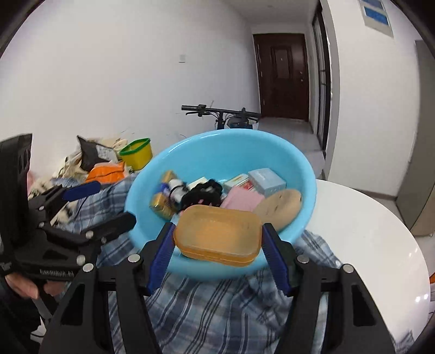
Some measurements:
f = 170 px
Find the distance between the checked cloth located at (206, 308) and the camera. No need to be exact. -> approx. 20 cm
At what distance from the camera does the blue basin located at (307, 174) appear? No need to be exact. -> approx. 21 cm
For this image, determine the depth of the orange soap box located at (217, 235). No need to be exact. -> approx. 11 cm
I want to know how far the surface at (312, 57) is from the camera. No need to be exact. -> approx. 211 cm
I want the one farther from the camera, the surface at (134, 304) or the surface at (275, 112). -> the surface at (275, 112)
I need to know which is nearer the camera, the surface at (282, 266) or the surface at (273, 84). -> the surface at (282, 266)
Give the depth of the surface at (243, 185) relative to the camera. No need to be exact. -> approx. 32 cm
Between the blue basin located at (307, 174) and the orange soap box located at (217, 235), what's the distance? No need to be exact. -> approx. 17 cm
